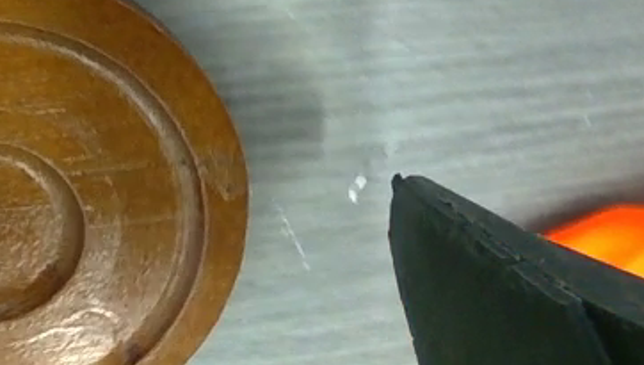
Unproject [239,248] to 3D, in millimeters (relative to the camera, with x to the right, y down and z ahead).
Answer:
(-18, 14, 163)

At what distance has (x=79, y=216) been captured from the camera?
14.8cm

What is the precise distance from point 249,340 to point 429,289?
69mm

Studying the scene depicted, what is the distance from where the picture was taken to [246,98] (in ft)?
0.534

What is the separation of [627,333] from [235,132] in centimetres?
8.7

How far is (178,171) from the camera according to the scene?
0.151 meters

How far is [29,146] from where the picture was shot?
0.138 meters

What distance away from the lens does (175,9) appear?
148 millimetres

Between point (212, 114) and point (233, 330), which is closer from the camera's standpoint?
point (212, 114)

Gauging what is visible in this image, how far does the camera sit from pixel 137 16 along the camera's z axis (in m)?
0.135

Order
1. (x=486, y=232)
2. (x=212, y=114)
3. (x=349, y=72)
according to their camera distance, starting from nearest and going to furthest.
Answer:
(x=486, y=232) → (x=212, y=114) → (x=349, y=72)

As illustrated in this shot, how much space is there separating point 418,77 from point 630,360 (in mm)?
104

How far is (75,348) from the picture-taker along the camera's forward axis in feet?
0.519

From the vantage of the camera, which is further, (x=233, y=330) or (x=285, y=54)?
(x=233, y=330)

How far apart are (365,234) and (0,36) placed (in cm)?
9.8

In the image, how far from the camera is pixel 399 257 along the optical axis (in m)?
0.152

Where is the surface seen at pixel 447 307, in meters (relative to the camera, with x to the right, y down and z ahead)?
(0.019, 0.019, 0.128)

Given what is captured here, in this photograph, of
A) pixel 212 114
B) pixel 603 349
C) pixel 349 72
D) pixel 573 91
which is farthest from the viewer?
pixel 573 91

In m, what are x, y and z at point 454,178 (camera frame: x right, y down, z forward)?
(0.030, -0.001, 0.193)

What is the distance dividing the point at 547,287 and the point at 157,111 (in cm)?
7.8

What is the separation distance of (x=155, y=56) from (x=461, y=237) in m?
0.062

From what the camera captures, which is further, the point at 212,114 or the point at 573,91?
the point at 573,91

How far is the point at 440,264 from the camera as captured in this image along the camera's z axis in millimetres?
130
